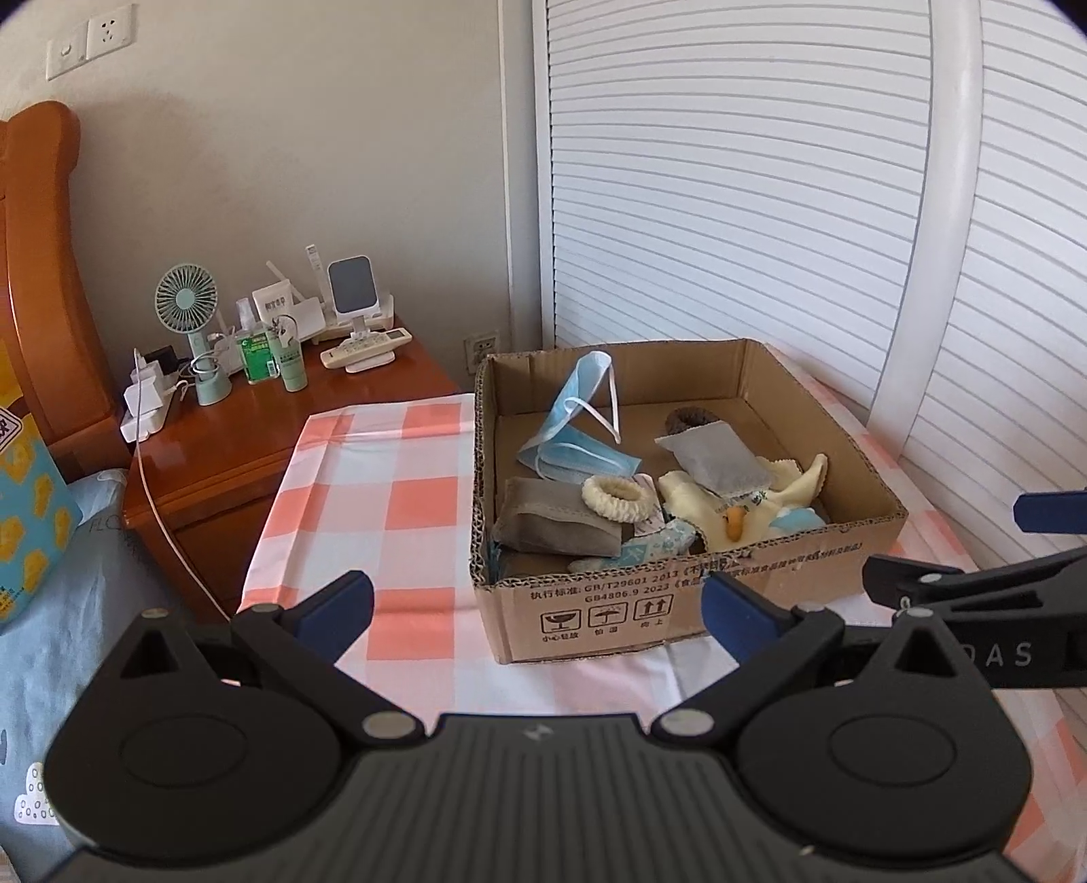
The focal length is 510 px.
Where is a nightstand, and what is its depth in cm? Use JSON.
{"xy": [217, 461], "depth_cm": 52.9}
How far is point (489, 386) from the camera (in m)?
0.411
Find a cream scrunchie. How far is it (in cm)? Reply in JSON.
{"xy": [617, 498], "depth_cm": 33.5}
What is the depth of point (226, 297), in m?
0.755
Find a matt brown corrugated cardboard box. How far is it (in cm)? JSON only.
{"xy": [545, 611], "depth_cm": 23.9}
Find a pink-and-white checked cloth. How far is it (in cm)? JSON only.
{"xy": [375, 494], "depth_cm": 39.4}
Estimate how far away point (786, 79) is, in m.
0.393
